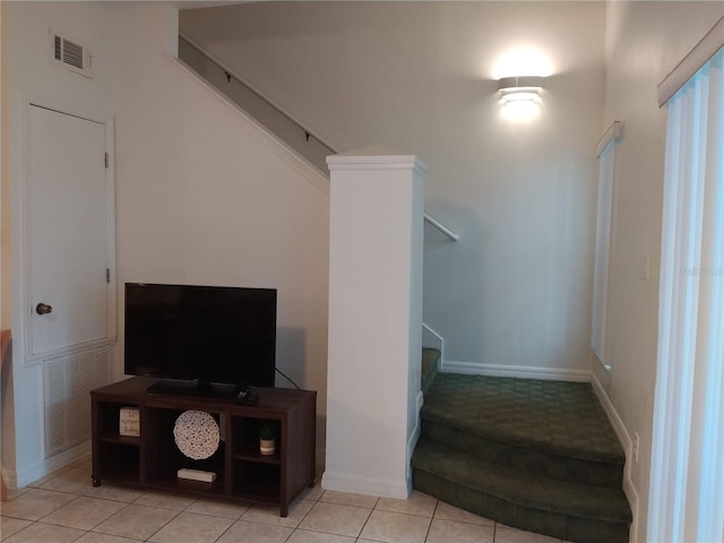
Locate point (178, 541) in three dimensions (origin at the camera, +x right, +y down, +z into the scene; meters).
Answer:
(-0.81, 1.19, 2.60)

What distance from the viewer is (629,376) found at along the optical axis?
108 inches

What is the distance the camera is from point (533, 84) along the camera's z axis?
383 centimetres

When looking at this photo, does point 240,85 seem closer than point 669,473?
No

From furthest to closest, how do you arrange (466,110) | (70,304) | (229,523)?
1. (466,110)
2. (70,304)
3. (229,523)

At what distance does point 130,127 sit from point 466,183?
2.22 m

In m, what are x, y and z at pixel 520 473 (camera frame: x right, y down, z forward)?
(0.79, 1.00, 2.91)

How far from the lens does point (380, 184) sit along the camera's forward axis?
297cm

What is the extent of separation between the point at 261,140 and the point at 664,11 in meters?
2.10

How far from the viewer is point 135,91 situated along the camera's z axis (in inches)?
142

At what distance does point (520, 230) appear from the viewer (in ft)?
13.1

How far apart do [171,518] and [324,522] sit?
2.40 feet

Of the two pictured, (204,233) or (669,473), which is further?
(204,233)

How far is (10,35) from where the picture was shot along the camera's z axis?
295 cm

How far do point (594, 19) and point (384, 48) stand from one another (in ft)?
4.57

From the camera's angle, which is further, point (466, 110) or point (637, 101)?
point (466, 110)

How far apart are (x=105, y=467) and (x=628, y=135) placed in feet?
10.6

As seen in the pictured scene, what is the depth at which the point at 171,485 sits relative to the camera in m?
3.03

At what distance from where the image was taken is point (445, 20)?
159 inches

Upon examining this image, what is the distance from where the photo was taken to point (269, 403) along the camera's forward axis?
2.97 metres

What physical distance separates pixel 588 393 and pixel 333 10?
10.3 feet

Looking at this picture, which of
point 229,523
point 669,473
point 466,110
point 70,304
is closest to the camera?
point 669,473

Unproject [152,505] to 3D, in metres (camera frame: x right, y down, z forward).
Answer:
(-1.05, 1.17, 2.96)
